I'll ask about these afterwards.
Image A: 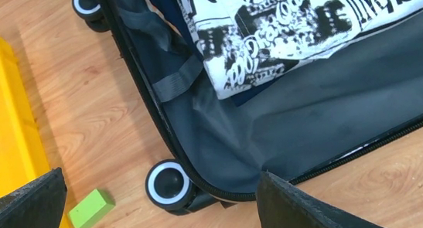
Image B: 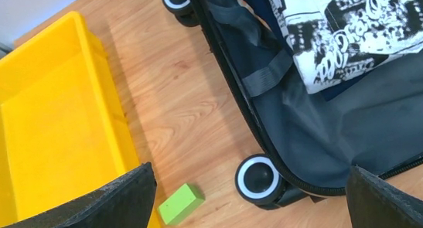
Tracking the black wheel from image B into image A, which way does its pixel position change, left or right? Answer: left
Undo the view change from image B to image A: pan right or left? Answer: left
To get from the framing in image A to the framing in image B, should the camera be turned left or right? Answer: left
